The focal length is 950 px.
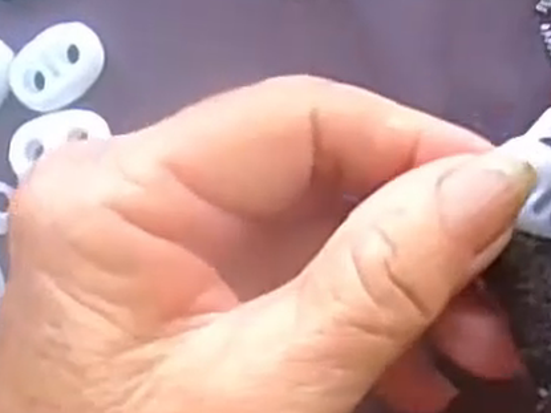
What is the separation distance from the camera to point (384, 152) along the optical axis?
16.1 cm

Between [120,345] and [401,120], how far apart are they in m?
0.058

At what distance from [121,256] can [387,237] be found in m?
0.040

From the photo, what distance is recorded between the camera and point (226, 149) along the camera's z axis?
15.6 cm

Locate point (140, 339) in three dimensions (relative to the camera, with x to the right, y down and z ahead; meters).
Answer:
(-0.020, 0.020, 0.151)

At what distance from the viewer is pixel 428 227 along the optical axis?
145 millimetres

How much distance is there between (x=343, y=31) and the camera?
0.207 metres

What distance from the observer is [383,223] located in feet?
0.479

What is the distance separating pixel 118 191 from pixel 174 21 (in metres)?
0.076

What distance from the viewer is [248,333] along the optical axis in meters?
0.147

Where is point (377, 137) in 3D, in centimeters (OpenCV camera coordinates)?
(1.8, -1.2, 16.0)

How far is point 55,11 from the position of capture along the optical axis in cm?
22.1

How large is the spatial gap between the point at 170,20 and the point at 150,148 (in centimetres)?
7.0

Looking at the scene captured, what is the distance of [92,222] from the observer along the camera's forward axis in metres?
0.149

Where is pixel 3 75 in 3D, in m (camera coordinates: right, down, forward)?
(-0.059, -0.030, 0.222)

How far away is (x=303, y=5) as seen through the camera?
20.8cm
